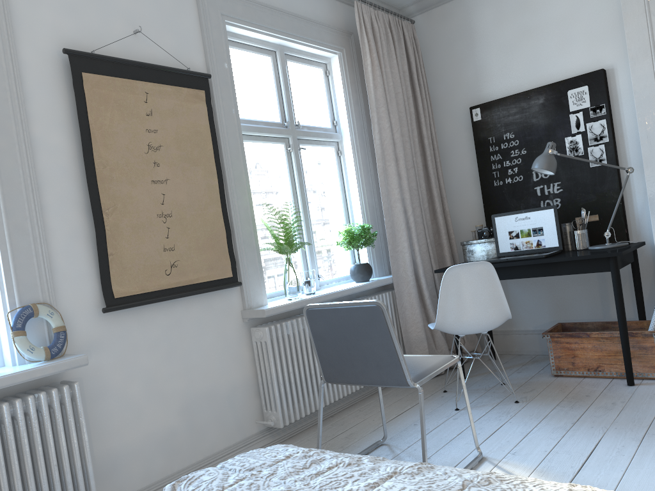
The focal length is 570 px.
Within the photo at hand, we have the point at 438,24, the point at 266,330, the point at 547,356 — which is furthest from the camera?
the point at 438,24

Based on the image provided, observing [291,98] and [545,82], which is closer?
[291,98]

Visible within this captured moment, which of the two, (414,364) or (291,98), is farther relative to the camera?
(291,98)

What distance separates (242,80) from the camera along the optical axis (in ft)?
11.2

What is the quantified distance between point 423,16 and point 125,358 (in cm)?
352

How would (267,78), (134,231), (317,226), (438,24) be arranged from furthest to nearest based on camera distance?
(438,24) > (317,226) > (267,78) > (134,231)

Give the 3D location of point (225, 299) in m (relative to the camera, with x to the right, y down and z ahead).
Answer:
(-0.54, 0.23, 2.98)

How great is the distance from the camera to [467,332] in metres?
3.22

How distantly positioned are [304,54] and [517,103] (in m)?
1.56

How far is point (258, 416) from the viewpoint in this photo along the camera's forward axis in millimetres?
3074

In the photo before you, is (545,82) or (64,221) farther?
(545,82)

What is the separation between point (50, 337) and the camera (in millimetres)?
2256

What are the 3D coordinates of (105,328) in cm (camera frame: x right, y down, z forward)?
(-96, 32, 246)

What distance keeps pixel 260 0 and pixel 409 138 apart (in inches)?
56.0

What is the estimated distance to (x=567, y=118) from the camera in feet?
12.7

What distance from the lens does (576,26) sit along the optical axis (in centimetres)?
383

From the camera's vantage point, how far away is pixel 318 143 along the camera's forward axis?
3.87 m

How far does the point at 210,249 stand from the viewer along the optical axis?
290cm

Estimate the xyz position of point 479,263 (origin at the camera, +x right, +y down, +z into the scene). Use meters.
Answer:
(0.83, 0.04, 3.09)

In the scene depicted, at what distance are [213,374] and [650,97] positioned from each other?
3.05 metres

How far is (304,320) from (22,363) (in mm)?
1479

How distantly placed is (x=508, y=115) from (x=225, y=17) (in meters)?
2.14

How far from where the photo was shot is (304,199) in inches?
144
